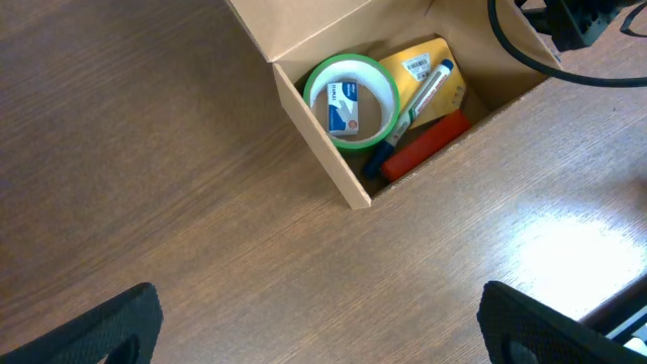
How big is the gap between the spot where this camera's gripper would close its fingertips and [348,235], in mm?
246

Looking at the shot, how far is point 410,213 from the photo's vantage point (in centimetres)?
34.3

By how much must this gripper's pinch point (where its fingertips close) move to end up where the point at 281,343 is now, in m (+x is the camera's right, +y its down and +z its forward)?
(-0.041, 0.127, 0.231)

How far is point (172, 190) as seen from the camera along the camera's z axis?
0.338 meters

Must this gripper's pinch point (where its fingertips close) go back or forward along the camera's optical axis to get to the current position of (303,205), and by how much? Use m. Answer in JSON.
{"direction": "forward", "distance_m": 0.245}

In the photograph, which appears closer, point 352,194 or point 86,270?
point 352,194

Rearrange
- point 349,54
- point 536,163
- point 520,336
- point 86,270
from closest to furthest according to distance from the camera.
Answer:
point 520,336, point 349,54, point 86,270, point 536,163

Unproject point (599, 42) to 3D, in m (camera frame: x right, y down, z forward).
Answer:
(0.313, -0.158, 0.368)

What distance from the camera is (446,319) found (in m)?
0.333

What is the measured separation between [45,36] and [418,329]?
50.1 centimetres

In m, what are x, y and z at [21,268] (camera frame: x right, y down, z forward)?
(-0.303, 0.086, 0.326)

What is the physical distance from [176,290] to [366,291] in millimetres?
192

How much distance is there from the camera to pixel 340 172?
26.7 cm

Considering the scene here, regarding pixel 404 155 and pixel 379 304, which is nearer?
pixel 404 155

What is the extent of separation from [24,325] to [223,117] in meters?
0.283

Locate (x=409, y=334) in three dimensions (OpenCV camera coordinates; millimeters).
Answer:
(87, 154, 330)

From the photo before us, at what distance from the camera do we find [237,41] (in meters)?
0.356

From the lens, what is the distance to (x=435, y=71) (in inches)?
13.32

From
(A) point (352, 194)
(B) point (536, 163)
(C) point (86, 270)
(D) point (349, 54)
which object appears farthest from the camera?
(B) point (536, 163)

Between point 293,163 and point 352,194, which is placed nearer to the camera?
point 352,194

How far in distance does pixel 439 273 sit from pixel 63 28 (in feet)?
1.573

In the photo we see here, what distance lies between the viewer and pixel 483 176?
0.349 m

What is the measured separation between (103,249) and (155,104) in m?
0.158

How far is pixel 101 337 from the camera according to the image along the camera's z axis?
0.070m

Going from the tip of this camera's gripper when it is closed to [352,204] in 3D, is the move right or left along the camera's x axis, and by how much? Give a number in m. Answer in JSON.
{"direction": "right", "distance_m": 0.029}

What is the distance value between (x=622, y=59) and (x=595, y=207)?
0.173 meters

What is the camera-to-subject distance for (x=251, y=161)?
34.3 cm
